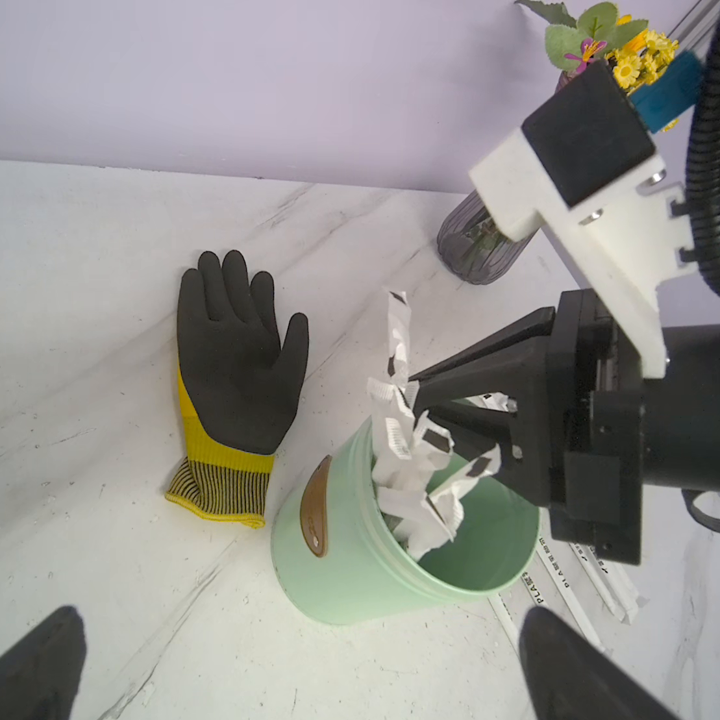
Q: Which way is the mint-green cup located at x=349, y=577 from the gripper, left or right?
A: right
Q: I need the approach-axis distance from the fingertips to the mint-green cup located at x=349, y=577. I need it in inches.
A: 4.4 inches
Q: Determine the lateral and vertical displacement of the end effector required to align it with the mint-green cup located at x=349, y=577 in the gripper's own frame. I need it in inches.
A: right 0.9 inches, then down 4.5 inches
